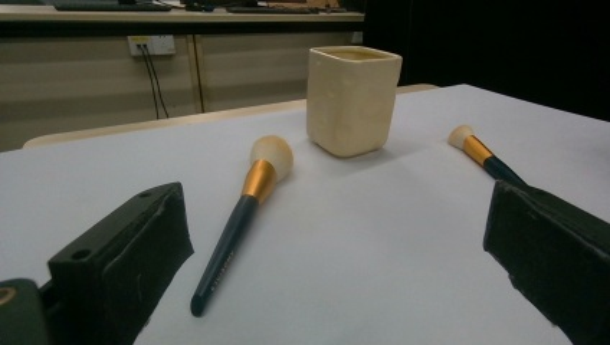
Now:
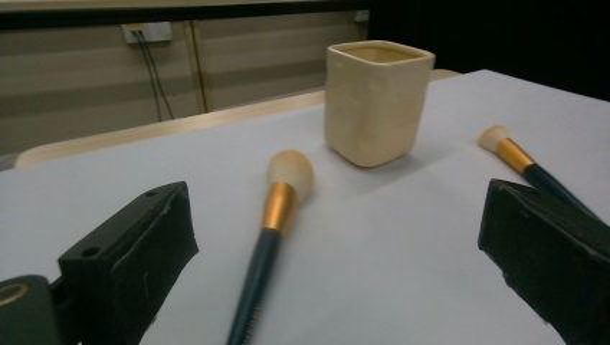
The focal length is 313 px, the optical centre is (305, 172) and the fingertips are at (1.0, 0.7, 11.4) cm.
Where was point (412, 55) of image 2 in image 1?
[382, 57]
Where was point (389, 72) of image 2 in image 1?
[360, 69]
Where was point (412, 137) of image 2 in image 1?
[385, 132]
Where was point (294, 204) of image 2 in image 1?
[272, 180]
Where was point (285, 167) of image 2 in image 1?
[266, 148]
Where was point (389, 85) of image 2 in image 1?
[361, 80]
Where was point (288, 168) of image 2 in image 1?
[269, 149]
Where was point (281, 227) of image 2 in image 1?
[258, 196]
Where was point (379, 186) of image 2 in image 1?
[354, 172]
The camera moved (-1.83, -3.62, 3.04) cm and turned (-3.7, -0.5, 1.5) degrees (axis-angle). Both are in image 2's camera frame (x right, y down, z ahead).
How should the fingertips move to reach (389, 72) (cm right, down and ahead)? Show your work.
Match in image 1: (360, 69)
Lens distortion: small
Without the rotation = (360, 69) rotated by (3.7, 0.5, -1.5) degrees = (361, 44)
Parallax in x = 361 − 389 = -28 px
Pixels from centre = 361 − 305 = 56 px
Depth = (focal length × move right − pixels from centre × move ahead) / parallax = (313 × (-1.83) − 56 × 3.04) / (-28) = (-572.79 − 170.24) / (-28) = -743.03 / (-28) = 26.5 cm
Right of the camera = (x − centre x) × depth / focal length = (389 − 305) × 26.5 / 313 = 7.1 cm
Down from the camera = (y − centre y) × depth / focal length = (72 − 172) × 26.5 / 313 = -8.5 cm
From the fingertips = (right, down, depth) − fingertips = (7.1, -8.5, 26.5) − (1.0, 0.7, 11.4) = (6.1, -9.2, 15.1) cm
Between the fingers? no
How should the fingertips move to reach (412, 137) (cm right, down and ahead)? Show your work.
Match in image 1: (385, 132)
Lens distortion: small
Without the rotation = (385, 132) rotated by (3.7, 0.5, -1.5) degrees = (387, 109)
Parallax in y = 109 − 137 = -28 px
Pixels from centre = 109 − 172 = -63 px
Depth = (focal length × move down − pixels from centre × move ahead) / parallax = (313 × (-3.62) − (-63) × 3.04) / (-28) = (-1133.06 − (-191.52)) / (-28) = -941.54 / (-28) = 33.6 cm
Right of the camera = (x − centre x) × depth / focal length = (412 − 305) × 33.6 / 313 = 11.5 cm
Down from the camera = (y − centre y) × depth / focal length = (137 − 172) × 33.6 / 313 = -3.8 cm
From the fingertips = (right, down, depth) − fingertips = (11.5, -3.8, 33.6) − (1.0, 0.7, 11.4) = (10.5, -4.5, 22.2) cm
Between the fingers? no
